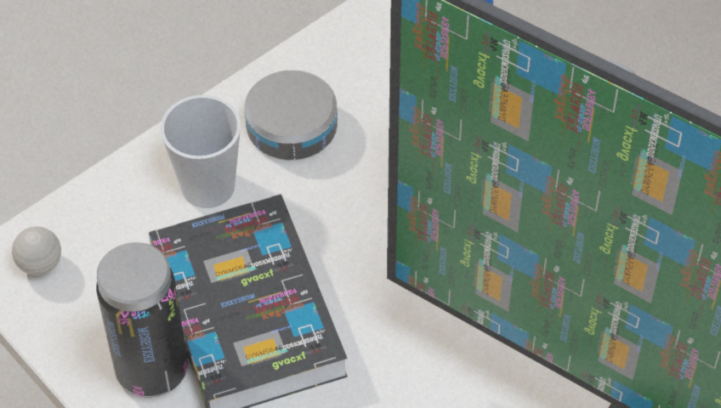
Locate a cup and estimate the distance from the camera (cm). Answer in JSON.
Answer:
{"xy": [203, 136], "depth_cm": 164.6}

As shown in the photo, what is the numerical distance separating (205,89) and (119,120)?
0.136 meters

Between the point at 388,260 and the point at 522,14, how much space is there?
138.7 cm

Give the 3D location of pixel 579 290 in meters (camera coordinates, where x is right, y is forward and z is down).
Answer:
(0.160, 1.337, 0.063)

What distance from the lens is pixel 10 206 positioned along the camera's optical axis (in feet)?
8.524

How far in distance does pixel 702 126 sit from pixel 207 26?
1.740 meters

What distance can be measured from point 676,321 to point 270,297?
1.313ft

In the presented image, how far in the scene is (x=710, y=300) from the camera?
1249 millimetres

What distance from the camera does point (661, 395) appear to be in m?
1.376

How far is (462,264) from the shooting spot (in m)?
1.409

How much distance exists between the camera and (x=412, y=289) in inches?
58.41

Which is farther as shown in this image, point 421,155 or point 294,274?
point 294,274

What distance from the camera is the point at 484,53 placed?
47.14 inches

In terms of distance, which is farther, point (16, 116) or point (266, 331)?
point (16, 116)

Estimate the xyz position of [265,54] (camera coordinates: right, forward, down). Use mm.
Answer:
(-91, 1753, -143)

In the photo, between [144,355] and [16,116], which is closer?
[144,355]

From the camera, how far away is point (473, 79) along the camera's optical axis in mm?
1226

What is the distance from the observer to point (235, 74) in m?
1.740

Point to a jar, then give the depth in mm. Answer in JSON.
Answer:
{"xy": [142, 319], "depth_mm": 1432}
